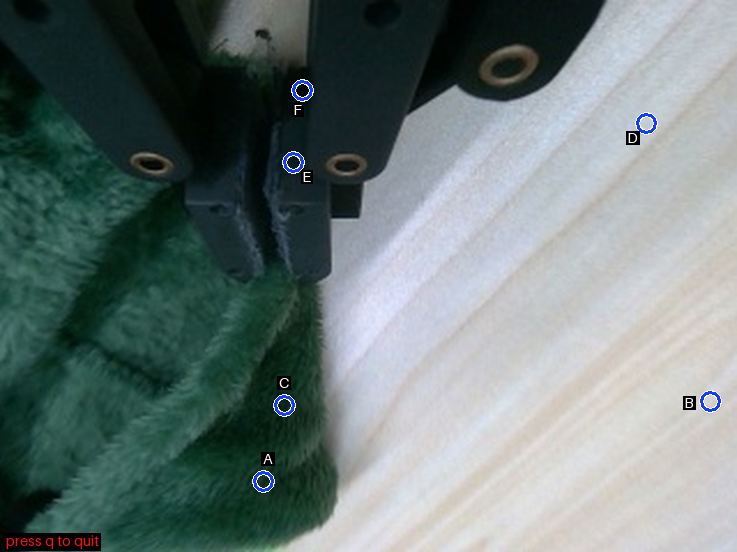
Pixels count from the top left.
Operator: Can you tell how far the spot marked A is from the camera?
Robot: Approximately 101 millimeters
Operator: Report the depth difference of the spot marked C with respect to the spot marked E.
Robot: Approximately 30 millimeters
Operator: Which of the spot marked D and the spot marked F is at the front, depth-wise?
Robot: The spot marked F
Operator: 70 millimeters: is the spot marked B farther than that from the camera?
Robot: Yes
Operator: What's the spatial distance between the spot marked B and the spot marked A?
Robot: Approximately 120 millimeters
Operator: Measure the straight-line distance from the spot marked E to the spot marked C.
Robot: Approximately 55 millimeters
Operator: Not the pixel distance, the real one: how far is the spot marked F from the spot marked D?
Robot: Approximately 78 millimeters
